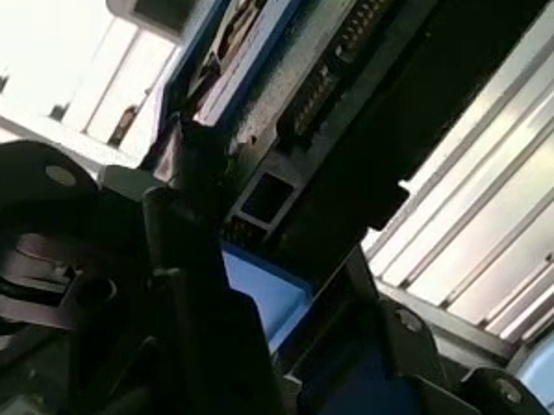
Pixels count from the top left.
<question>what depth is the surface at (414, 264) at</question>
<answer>54.6 cm.</answer>
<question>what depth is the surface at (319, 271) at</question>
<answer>12.9 cm.</answer>
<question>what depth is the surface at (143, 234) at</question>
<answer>11.5 cm.</answer>
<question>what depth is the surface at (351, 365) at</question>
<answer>12.6 cm.</answer>
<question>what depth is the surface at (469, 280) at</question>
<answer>56.0 cm.</answer>
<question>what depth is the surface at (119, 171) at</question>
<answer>12.7 cm.</answer>
